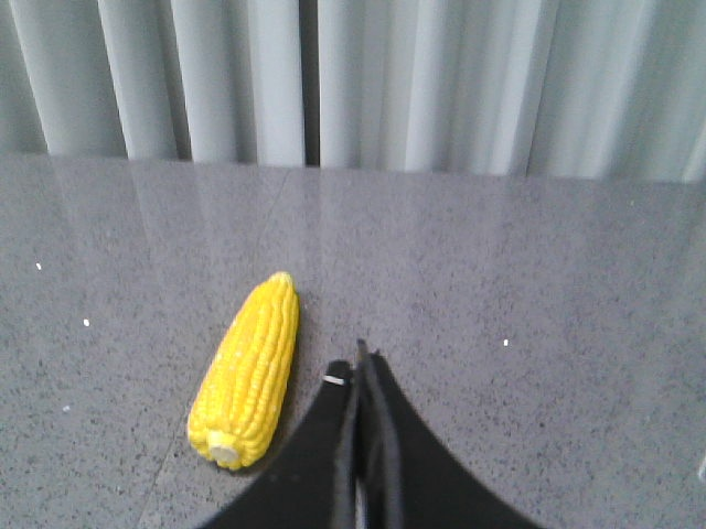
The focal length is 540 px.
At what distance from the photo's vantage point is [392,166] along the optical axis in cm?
73.3

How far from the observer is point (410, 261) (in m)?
0.528

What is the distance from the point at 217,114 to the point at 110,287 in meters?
0.314

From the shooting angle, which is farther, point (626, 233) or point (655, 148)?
point (655, 148)

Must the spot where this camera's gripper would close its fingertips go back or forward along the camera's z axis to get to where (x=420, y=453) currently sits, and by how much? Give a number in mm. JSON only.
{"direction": "back", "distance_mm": 40}

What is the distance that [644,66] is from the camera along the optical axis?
638 millimetres

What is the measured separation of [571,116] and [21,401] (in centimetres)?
64.7

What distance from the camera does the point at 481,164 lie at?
0.717 metres

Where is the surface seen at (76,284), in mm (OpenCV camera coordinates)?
(-240, 29, 482)

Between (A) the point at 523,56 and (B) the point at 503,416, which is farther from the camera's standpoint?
(A) the point at 523,56

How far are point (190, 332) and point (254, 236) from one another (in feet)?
0.511

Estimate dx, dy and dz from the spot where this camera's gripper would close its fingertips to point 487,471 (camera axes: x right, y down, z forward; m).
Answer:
(0.080, 0.101, 0.215)

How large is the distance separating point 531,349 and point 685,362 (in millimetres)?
114

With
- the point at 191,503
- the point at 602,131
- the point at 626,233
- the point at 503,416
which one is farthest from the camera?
the point at 602,131

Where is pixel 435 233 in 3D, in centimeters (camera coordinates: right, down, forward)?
(9.1, -2.0, 57.5)

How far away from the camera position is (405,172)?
713mm

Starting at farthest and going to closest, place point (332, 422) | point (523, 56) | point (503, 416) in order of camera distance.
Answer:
point (523, 56), point (503, 416), point (332, 422)

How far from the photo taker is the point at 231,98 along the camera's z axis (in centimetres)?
70.6

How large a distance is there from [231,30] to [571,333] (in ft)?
1.684

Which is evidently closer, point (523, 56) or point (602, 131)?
point (523, 56)

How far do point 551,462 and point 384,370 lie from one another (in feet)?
0.922

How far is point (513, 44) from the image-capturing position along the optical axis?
62.8 centimetres

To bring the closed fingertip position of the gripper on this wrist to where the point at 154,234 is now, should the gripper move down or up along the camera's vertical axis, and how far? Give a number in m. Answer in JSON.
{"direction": "up", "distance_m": 0.050}

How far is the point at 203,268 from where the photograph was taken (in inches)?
20.11

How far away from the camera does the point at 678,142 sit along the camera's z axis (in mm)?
678

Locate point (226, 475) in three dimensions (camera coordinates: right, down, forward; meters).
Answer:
(-0.073, 0.134, 0.326)

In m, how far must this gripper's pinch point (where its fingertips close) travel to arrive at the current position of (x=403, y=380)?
0.286
